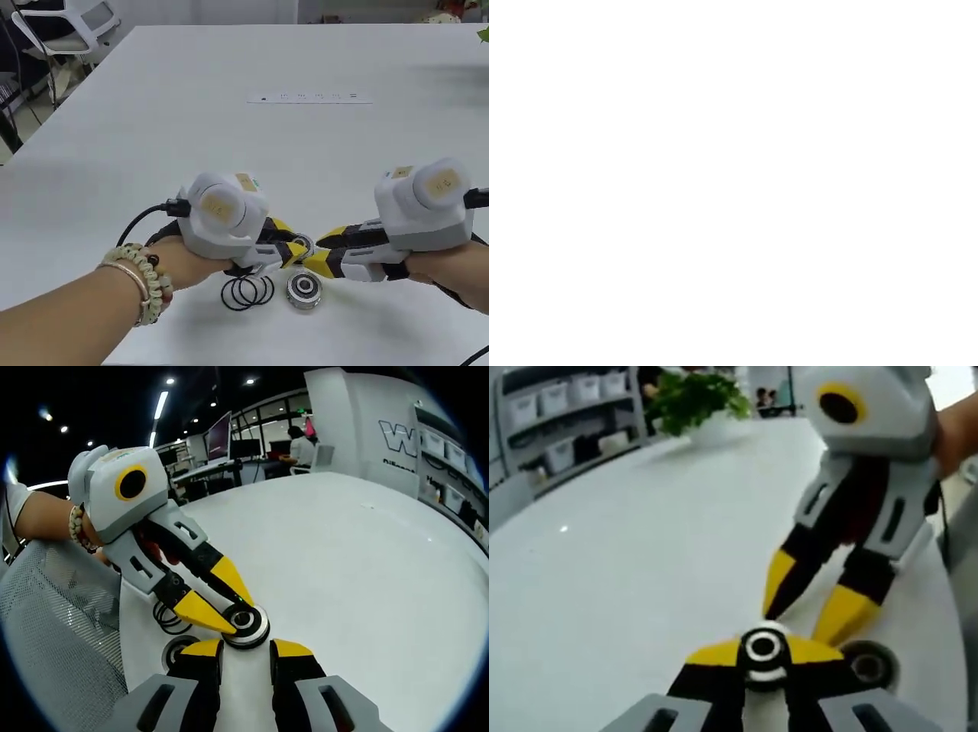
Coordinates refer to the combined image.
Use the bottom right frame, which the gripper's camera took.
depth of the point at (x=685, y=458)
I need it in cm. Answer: Close to 67.0 centimeters.
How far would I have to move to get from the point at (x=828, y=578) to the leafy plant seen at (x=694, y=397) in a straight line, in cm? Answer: I get 67.9 centimeters.
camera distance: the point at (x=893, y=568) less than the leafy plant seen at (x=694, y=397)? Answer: yes
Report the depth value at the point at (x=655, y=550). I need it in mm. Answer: Looks like 259 millimeters.
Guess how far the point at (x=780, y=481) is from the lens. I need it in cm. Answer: Close to 38.9 centimeters.
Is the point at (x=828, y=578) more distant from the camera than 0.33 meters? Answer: no
